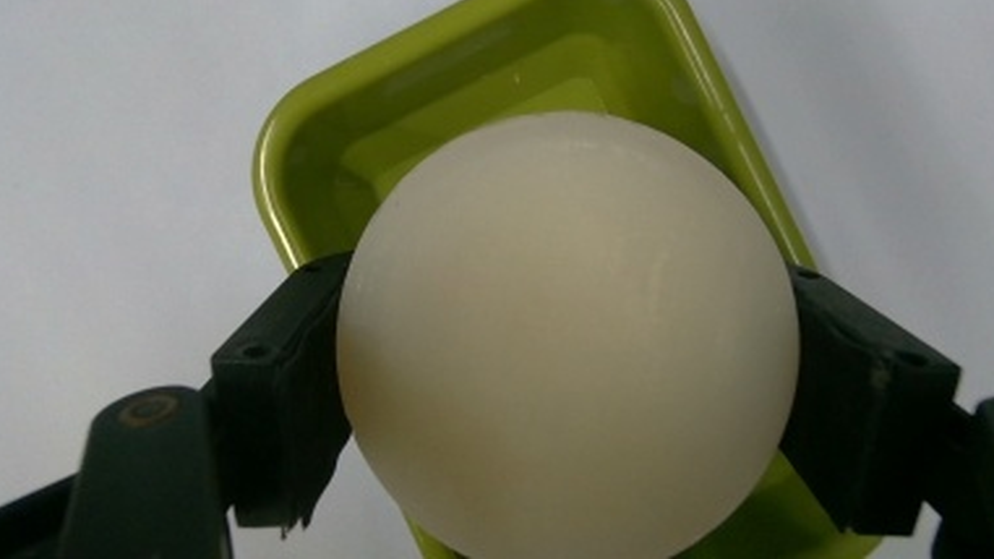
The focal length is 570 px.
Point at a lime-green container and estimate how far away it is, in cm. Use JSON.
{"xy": [577, 37], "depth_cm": 12.4}
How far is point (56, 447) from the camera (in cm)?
15.2
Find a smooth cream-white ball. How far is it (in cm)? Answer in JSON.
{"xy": [570, 333], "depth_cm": 6.8}
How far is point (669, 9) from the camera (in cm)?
10.4
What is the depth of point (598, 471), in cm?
7.0
